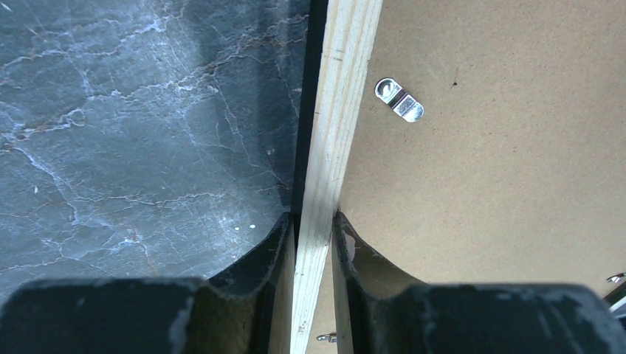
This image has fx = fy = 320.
1. Moving forward 0.9 centimeters along where it's aimed, does the hand stay short of the small metal clip at 392,94?
yes
2. To center the gripper on the small metal clip at 392,94, go left or right? Tell me briefly.
Relative to the end effector, the small metal clip at 392,94 falls on the right.
